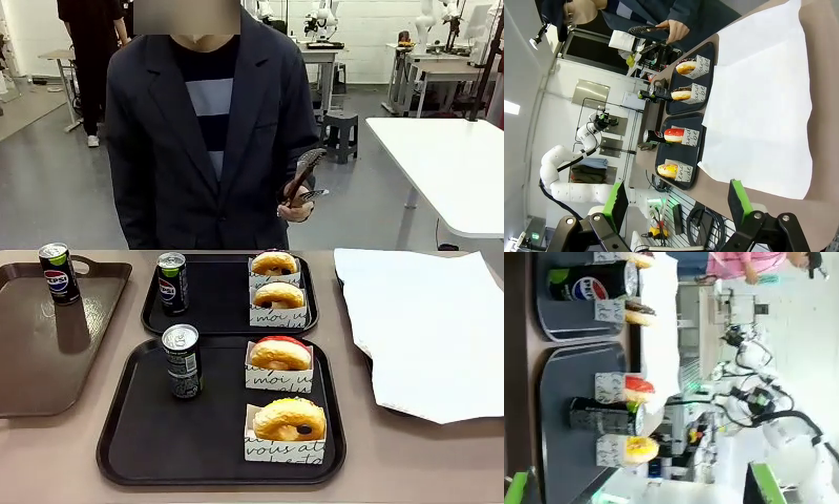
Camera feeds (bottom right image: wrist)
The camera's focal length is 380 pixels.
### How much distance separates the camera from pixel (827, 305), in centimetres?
Around 403.5cm

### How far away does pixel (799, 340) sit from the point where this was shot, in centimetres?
Around 417.8cm

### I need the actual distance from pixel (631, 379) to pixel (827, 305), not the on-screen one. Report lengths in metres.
Around 3.917m

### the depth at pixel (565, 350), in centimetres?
Around 54.9cm

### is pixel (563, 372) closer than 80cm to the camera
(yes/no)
Yes

